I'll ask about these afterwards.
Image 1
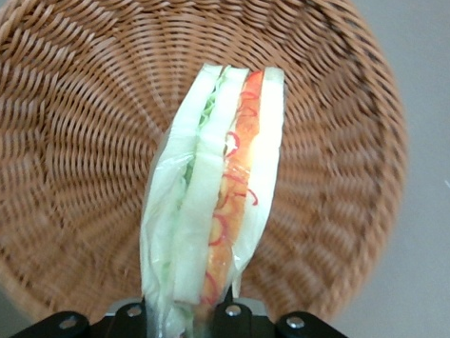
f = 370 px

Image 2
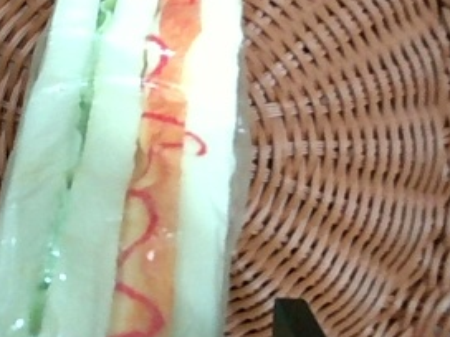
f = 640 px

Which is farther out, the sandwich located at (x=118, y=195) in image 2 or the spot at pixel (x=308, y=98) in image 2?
The spot at pixel (x=308, y=98) in image 2
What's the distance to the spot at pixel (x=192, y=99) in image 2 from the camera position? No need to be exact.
16 cm
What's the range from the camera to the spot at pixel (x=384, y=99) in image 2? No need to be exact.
23 cm
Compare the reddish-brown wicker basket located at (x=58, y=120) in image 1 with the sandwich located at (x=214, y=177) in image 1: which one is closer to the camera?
The sandwich
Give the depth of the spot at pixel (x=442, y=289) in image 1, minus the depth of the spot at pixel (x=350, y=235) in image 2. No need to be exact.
6 cm
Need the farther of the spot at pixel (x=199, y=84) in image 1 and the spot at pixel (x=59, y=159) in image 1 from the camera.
The spot at pixel (x=59, y=159) in image 1
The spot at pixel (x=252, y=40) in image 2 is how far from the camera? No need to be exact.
22 cm
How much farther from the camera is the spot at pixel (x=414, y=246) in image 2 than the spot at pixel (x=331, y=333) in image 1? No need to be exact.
14 cm
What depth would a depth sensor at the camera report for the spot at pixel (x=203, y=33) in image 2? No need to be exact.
17 cm
